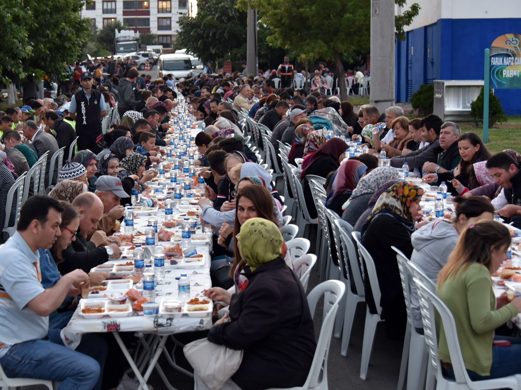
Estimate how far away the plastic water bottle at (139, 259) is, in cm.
500.0
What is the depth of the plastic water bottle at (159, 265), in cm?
498.4
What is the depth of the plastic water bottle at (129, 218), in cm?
639.8
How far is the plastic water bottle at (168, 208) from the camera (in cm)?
677.7
